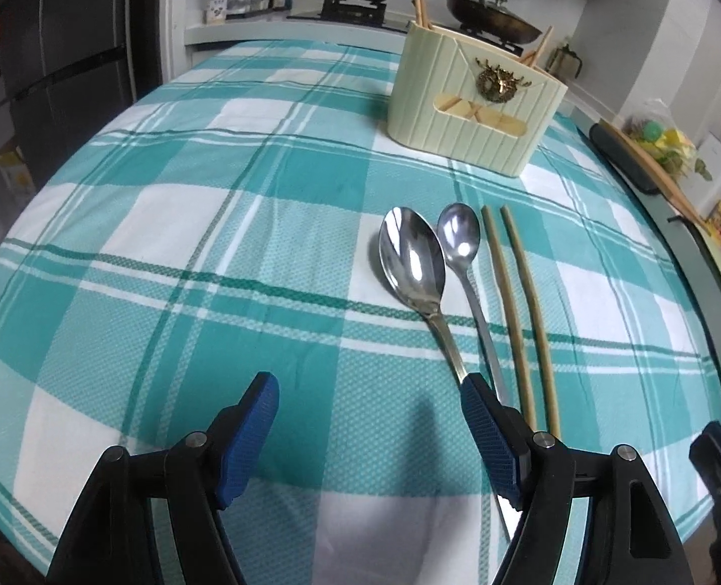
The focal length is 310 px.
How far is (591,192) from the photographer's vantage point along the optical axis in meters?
0.34

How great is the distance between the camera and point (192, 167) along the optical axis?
218 mm

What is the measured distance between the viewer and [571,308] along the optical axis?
19.9 cm

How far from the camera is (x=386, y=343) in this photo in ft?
0.52

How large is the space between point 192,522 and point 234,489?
0.077ft

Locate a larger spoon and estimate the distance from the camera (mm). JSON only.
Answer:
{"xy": [413, 260], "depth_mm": 170}

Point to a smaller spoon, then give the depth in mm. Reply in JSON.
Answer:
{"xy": [459, 237], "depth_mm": 189}

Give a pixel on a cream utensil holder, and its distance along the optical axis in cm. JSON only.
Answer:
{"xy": [470, 116], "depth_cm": 24.7}

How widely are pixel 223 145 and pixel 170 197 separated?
8.0 centimetres

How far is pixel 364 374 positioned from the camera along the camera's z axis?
0.15m

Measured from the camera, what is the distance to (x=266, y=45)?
0.50 meters

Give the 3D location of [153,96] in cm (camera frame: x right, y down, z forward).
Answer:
(-30.2, -28.4, 30.7)

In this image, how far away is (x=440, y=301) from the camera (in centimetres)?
17.3

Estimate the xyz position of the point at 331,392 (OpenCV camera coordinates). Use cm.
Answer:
(-1.4, 4.6, 13.9)

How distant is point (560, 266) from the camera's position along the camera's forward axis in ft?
0.74

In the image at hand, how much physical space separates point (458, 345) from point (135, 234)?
0.723 ft

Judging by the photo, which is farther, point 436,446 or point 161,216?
point 161,216

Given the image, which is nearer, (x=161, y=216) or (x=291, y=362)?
(x=291, y=362)

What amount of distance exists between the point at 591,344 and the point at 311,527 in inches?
8.61

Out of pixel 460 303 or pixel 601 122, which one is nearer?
pixel 460 303
